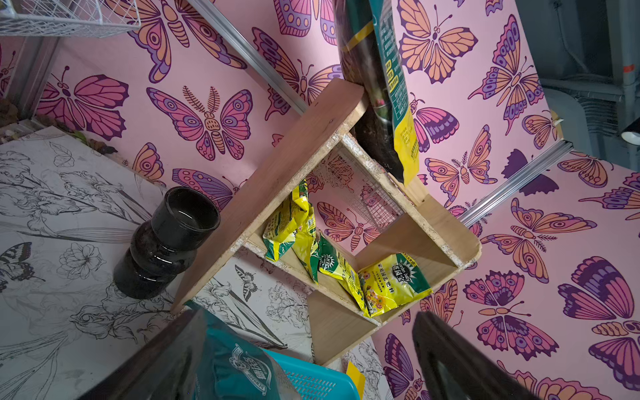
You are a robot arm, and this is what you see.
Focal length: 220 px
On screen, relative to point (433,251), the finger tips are lower.
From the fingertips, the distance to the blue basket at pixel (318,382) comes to 433mm.
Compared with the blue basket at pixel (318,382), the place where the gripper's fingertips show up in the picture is higher.
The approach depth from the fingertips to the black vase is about 207mm.
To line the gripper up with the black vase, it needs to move 209mm left.
